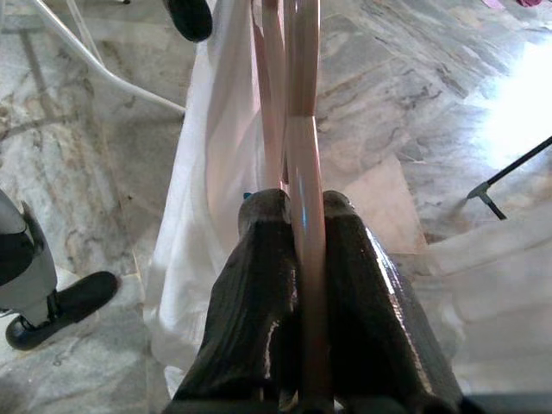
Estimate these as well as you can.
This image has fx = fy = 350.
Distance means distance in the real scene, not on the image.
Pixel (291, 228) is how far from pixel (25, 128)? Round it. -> 98 centimeters.
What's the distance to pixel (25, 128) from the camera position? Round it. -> 82 centimeters.
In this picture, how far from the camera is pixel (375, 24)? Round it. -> 144 centimeters.
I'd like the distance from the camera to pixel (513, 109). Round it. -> 135 centimeters.
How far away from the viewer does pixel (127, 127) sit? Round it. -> 89 centimeters.
